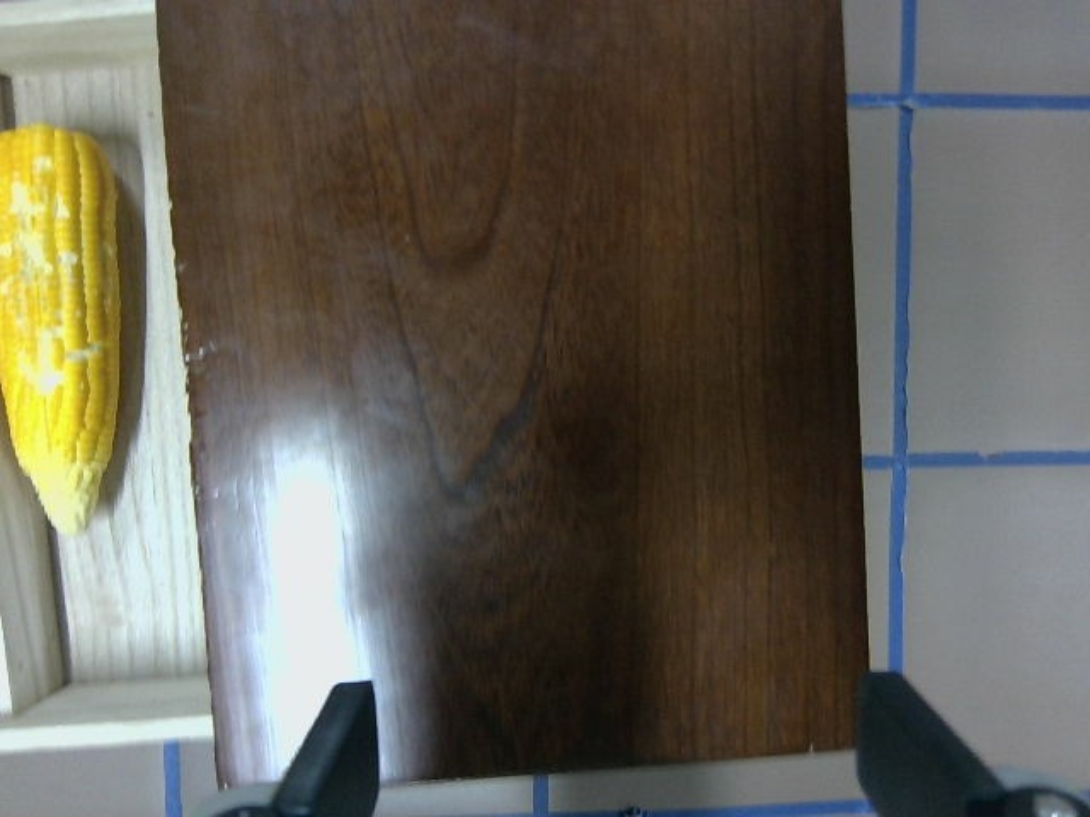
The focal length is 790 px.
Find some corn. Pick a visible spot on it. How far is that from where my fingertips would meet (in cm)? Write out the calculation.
Where the fingertips would meet: at (610, 694), depth ≈ 16.0 cm
Corn: at (58, 191), depth ≈ 33.5 cm
Ahead = object depth - fingertip depth = 33.5 - 16.0 = 17.5 cm
Right of the fingertips ≈ -22.1 cm
Down from the fingertips ≈ -15.1 cm
Straight-line distance = sqrt(ahead^2 + right^2 + down^2) = sqrt(17.5^2 + (-22.1)^2 + (-15.1)^2) = 32.0 cm
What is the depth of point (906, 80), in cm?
51.4
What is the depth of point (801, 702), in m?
0.314
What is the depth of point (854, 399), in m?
0.308
